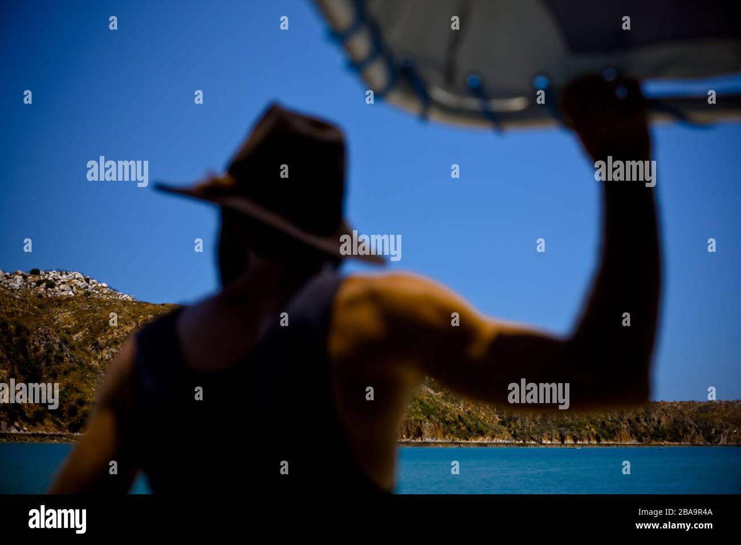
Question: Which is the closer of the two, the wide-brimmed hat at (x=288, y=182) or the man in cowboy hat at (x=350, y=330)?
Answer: the man in cowboy hat

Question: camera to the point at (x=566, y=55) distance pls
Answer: 1.073 metres

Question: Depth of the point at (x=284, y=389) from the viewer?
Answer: 1.198 metres

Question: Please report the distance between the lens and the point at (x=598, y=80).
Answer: 1.065 metres

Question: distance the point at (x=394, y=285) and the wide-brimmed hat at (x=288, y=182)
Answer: 0.289 metres

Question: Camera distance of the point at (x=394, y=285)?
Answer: 1.150 metres

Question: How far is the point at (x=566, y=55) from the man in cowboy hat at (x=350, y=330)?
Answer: 0.439 metres

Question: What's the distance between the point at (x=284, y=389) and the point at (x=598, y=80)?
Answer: 0.568 metres

